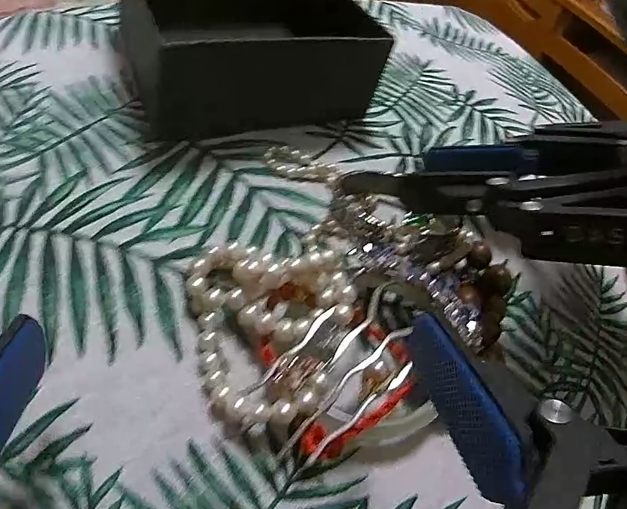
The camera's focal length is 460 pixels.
- the surface at <82, 358> depth from viewpoint (inches): 5.7
- larger camera distance the surface at <363, 507> or the surface at <194, 224>: surface at <194, 224>
- line length the surface at <440, 191> to the surface at <334, 305> (inches): 2.8
- the surface at <585, 386> camera range (inches): 7.8
- measured distance the surface at <194, 224> to the surface at <82, 358> (inches): 3.0
- foreground pick, the surface at <415, 101> vs the surface at <334, 305>: surface at <334, 305>
- distance from camera to the surface at <440, 191> (inches): 7.6
- line length the surface at <415, 101> to the surface at <363, 507> (inches): 9.9
